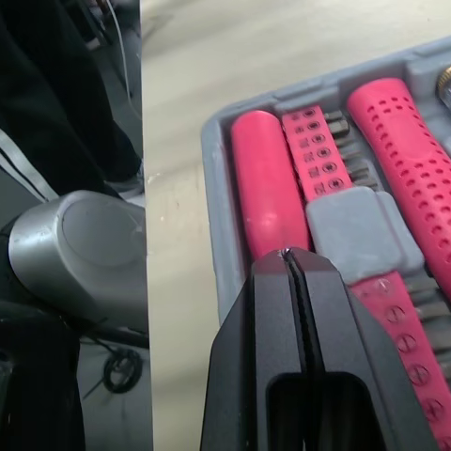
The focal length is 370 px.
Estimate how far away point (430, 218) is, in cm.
11.0
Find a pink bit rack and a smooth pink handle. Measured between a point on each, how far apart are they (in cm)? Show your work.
Pink bit rack: pixel (318, 155), depth ≈ 13.4 cm
Smooth pink handle: pixel (266, 197), depth ≈ 12.5 cm
Difference in the image plane ≈ 2.5 cm
Depth difference = 13.4 - 12.5 = 0.9 cm
Total distance = sqrt(difference in the image plane^2 + depth difference^2) = sqrt(2.5^2 + 0.9^2) = 2.7 cm
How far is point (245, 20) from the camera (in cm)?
23.8
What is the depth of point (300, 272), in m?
0.083
